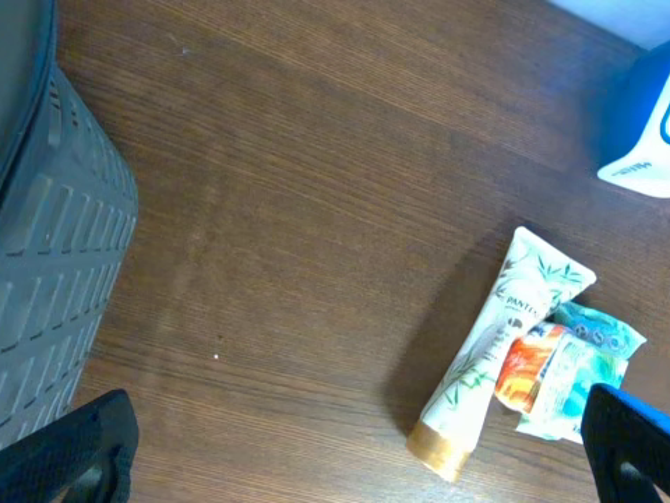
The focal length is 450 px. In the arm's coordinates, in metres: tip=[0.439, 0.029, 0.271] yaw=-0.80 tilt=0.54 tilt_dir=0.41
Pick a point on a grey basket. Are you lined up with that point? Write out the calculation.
Grey basket: pixel (9, 356)
Going straight down, the gripper lands at: (290, 308)
Error right in the image ≈ -0.111 m
Error up in the image ≈ -0.002 m
Image right, in the arm's axes = (cos(yaw), sin(yaw)) = (cos(-0.80), sin(-0.80)) = (0.697, -0.717)
Image up, in the arm's axes = (-sin(yaw), cos(yaw)) = (0.717, 0.697)
Move = error right * image right + error up * image up = -0.111 * (0.697, -0.717) + (-0.002) * (0.717, 0.697) = (-0.079, 0.078) m
Goal = tip + move = (0.439, 0.029) + (-0.079, 0.078) = (0.360, 0.107) m
Length of the move = sqrt((-0.079)^2 + 0.078^2) = 0.111 m
Lined up (within 0.02 m)? 0.111 >= 0.02, so no
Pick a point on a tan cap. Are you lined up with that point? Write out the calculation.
Tan cap: pixel (443, 456)
Going straight down, the gripper lands at: (290, 308)
Error right in the image ≈ 0.119 m
Error up in the image ≈ -0.114 m
Image right, in the arm's axes = (cos(yaw), sin(yaw)) = (cos(-0.80), sin(-0.80)) = (0.697, -0.717)
Image up, in the arm's axes = (-sin(yaw), cos(yaw)) = (0.717, 0.697)
Move = error right * image right + error up * image up = 0.119 * (0.697, -0.717) + (-0.114) * (0.717, 0.697) = (0.001, -0.165) m
Goal = tip + move = (0.439, 0.029) + (0.001, -0.165) = (0.440, -0.136) m
Length of the move = sqrt(0.001^2 + (-0.165)^2) = 0.165 m
Lined up (within 0.02 m)? 0.165 >= 0.02, so no
